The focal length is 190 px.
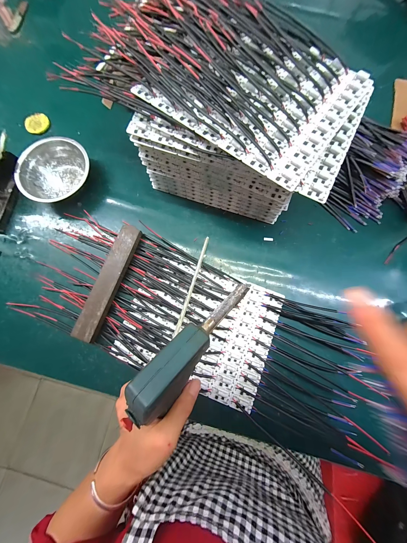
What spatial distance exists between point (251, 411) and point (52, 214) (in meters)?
0.494

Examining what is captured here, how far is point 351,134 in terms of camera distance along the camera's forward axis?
249 mm

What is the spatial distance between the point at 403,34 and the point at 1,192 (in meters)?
0.982

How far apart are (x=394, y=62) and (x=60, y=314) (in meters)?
1.013

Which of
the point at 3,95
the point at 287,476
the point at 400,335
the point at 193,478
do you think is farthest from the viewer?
the point at 3,95

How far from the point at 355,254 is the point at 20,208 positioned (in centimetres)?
63.0

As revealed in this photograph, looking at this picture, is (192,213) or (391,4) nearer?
(192,213)

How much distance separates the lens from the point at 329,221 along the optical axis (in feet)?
1.195

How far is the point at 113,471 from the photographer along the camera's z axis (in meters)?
0.209

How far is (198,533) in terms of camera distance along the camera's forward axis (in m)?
0.165

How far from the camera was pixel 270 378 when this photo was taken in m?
0.308

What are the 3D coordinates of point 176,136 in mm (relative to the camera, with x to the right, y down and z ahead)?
(-36, -177, 250)

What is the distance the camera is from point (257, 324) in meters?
0.326

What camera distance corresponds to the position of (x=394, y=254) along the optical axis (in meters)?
0.343

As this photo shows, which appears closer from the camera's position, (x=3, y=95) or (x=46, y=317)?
(x=46, y=317)

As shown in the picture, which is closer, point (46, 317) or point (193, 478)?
point (193, 478)

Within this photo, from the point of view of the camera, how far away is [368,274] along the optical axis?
1.109 feet

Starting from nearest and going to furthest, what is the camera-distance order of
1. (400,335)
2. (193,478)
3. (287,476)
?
(400,335) → (193,478) → (287,476)

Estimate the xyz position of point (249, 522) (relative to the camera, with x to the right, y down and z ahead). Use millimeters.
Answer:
(43, 235, 179)

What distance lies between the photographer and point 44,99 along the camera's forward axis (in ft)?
1.326

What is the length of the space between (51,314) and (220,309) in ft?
0.989

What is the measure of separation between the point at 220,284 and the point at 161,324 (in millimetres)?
122

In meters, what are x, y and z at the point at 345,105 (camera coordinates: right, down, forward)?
(0.176, -0.205, 0.236)
